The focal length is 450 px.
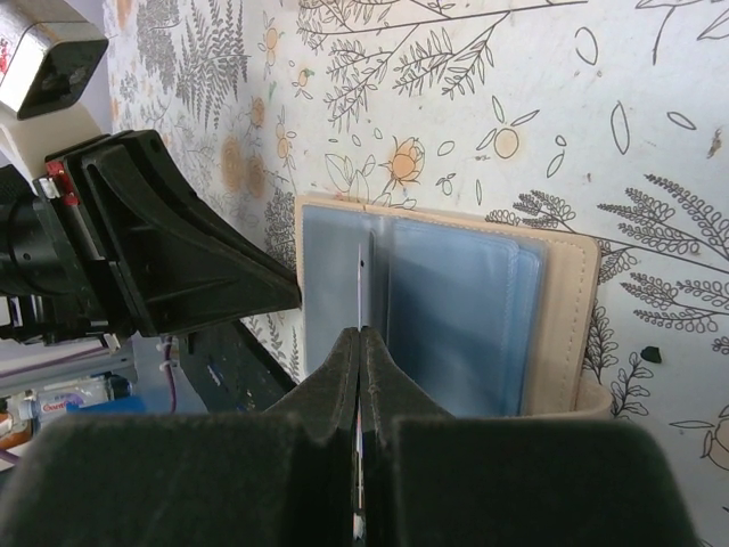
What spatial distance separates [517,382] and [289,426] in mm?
123

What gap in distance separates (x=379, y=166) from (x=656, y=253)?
0.113 metres

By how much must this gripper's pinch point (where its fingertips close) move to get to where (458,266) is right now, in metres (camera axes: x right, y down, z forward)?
(0.034, -0.024, 0.005)

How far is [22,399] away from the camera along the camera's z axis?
79.7 centimetres

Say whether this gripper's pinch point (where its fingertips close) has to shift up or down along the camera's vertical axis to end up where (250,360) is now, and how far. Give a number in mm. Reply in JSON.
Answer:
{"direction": "down", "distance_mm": 46}

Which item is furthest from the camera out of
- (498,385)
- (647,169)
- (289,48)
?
(289,48)

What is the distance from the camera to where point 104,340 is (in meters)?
0.227

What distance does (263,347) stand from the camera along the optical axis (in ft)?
1.077

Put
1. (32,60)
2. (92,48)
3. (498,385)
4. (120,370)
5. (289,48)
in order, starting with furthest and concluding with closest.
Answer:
(120,370) → (289,48) → (92,48) → (32,60) → (498,385)

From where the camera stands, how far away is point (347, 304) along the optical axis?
21.1 cm

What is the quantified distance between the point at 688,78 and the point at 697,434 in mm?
86

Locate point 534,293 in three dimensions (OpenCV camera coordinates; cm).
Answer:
(5.1, 0.5, 13.3)

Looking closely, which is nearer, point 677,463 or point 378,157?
point 677,463

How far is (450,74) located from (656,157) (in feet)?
0.247

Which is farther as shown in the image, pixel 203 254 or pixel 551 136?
pixel 203 254

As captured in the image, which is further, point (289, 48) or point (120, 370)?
point (120, 370)

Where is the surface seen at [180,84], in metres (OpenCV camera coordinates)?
(-0.162, -0.169, 0.388)

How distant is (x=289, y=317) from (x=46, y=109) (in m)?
0.161

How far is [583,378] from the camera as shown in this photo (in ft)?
0.433

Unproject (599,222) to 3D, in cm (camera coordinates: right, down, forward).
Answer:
(6.5, -1.5, 12.2)

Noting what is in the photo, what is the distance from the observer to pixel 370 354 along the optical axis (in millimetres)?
114

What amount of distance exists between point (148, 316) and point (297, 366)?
0.301ft

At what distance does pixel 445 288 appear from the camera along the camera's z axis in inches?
6.30

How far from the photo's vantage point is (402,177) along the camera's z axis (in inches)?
7.17

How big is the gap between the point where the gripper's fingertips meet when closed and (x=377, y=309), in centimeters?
4.2

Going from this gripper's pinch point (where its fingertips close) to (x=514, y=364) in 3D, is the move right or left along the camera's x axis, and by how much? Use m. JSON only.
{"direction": "right", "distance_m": 0.049}

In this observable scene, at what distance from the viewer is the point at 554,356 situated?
135mm
